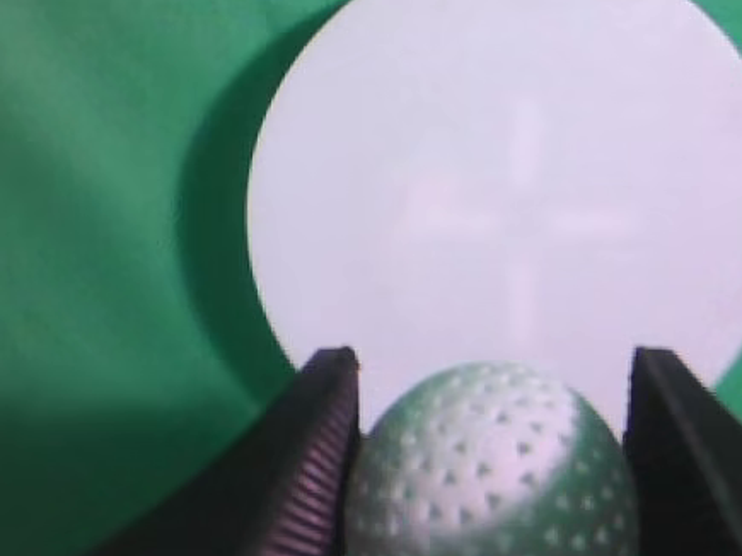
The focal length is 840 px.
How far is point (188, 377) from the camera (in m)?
0.207
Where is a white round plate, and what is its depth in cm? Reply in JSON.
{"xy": [515, 159], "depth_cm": 18.9}
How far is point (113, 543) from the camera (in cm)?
7.2
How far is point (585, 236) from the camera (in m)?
0.192
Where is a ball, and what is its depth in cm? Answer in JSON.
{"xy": [490, 521], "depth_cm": 9.7}
